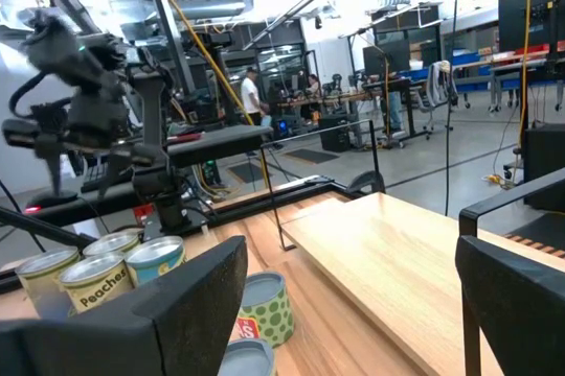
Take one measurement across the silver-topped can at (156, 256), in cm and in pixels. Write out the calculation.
Actual span ≈ 6.5 cm
Edge pixels: (128, 270), (182, 245)
Span in the image = √((182 − 128)² + (270 − 245)²) = 60 px
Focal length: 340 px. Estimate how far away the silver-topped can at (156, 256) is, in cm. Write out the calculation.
Distance = focal length × actual span / span in the image = 340 × 6.5 / 60 = 36.8 cm
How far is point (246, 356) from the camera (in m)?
0.275
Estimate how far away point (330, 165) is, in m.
4.115
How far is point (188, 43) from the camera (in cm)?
117.9
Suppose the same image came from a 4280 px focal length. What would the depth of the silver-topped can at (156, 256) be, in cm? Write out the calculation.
Distance = focal length × actual span / span in the image = 4280 × 6.5 / 60 = 463.7 cm
